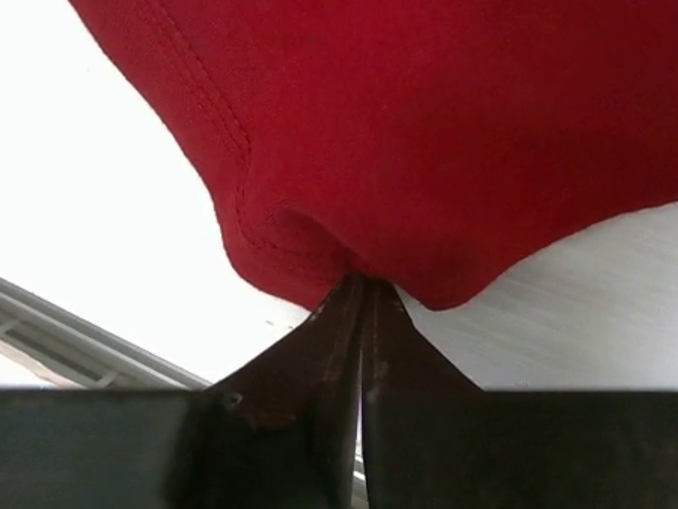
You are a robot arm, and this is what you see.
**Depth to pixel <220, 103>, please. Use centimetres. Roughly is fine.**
About 14 centimetres.

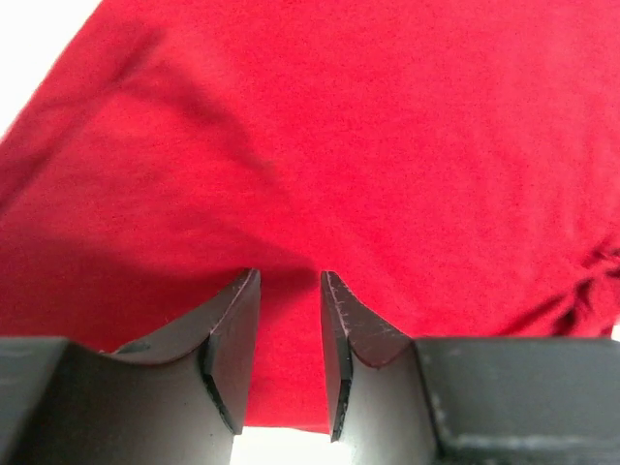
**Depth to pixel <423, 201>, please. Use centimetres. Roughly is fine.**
About 19 centimetres.

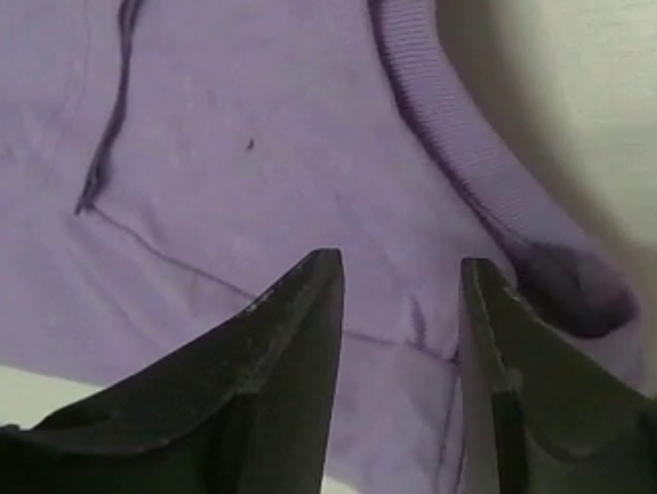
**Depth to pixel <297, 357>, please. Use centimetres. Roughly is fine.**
About 11 centimetres.

